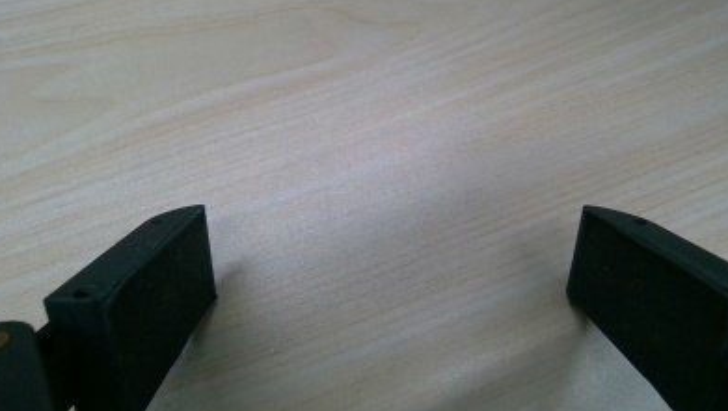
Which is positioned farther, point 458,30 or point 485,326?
point 458,30

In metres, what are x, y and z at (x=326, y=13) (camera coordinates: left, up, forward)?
(0.016, 0.082, 0.172)

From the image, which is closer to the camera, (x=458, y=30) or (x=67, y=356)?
(x=67, y=356)

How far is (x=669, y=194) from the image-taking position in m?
0.136

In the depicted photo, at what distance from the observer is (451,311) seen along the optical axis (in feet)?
0.375

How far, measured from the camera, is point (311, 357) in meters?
0.109

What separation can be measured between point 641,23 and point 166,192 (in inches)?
8.07

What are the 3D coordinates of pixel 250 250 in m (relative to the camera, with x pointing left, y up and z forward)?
(0.035, -0.014, 0.122)

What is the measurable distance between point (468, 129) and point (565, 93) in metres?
0.043

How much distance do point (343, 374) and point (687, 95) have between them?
0.165 metres

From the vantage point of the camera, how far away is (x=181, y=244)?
8.1 cm

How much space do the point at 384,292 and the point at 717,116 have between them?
14.5 centimetres

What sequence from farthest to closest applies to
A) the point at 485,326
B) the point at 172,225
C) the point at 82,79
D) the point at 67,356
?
the point at 82,79
the point at 485,326
the point at 172,225
the point at 67,356

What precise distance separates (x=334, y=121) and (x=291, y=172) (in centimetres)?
2.6

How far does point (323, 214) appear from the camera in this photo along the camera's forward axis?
0.129 m

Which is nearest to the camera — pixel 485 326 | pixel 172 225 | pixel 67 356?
pixel 67 356

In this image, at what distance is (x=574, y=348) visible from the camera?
11.2 centimetres

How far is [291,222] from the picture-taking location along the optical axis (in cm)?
12.7

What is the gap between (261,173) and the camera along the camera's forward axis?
13.5 cm

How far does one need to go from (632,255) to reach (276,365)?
87mm

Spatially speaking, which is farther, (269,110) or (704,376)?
(269,110)

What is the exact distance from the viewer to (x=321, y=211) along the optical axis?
0.425 feet

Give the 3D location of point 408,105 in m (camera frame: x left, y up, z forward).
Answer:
(-0.017, 0.038, 0.151)
